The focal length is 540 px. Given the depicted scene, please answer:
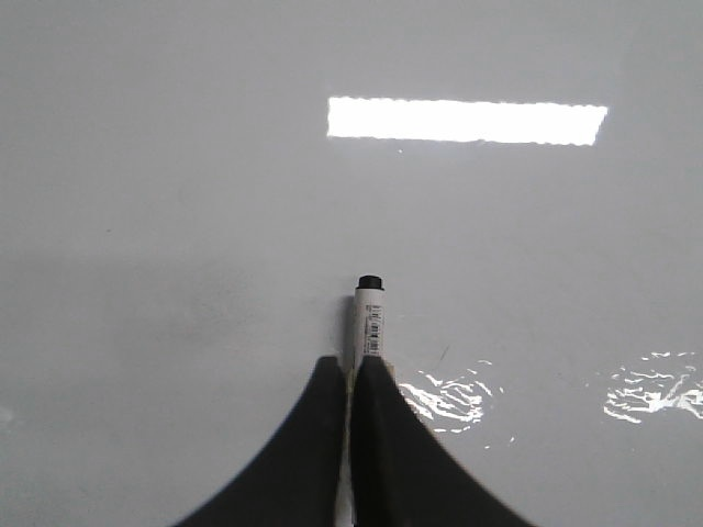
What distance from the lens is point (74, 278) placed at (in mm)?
290

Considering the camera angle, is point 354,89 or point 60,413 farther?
point 354,89

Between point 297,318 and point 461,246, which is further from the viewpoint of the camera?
point 461,246

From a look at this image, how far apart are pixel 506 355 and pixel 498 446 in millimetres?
51

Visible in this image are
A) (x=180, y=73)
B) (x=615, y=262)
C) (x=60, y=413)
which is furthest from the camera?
(x=615, y=262)

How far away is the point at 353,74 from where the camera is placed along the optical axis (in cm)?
33.3

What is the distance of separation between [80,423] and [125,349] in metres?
0.041

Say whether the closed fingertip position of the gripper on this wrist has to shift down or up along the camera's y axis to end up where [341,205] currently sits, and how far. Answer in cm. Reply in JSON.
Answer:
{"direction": "up", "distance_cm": 5.4}

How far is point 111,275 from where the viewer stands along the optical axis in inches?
11.53

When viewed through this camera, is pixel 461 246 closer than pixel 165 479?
No

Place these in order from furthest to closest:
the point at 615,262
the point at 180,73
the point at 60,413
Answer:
the point at 615,262 > the point at 180,73 > the point at 60,413

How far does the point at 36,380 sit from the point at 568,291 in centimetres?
29.9

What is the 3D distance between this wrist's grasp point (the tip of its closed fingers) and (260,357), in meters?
0.190

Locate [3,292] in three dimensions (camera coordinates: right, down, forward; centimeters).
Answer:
(-18.0, 2.6, 28.3)

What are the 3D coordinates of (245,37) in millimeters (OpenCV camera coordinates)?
(-64, -122, 327)

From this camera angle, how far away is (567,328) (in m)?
0.326

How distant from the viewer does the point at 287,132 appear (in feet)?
1.054

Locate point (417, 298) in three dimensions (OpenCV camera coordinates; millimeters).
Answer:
(38, 33, 315)

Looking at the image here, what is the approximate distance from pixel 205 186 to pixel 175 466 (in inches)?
5.91

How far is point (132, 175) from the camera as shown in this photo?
0.997 feet

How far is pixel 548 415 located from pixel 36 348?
28.1 centimetres

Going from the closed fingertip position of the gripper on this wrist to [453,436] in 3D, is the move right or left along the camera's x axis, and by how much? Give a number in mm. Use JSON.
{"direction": "right", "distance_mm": 57}

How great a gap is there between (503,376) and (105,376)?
21.8 centimetres

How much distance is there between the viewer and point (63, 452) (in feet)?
0.902

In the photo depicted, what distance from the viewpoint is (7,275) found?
0.935ft

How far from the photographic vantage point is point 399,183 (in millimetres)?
326

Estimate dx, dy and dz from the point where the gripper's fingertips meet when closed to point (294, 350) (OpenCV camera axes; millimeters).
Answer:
(-31, 27, 184)
